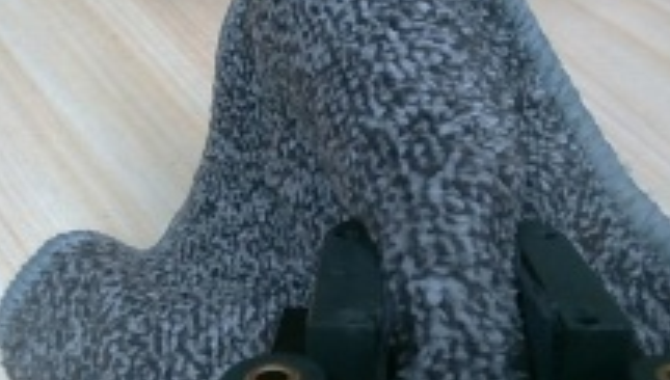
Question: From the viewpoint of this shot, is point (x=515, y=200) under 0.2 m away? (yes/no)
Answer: Yes.

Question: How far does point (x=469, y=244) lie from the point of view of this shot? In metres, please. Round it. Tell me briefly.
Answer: Roughly 0.08 m.

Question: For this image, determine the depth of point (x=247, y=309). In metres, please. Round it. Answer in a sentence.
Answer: I'd estimate 0.12 m.

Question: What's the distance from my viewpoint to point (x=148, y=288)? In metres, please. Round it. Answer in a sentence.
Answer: That's 0.13 m.

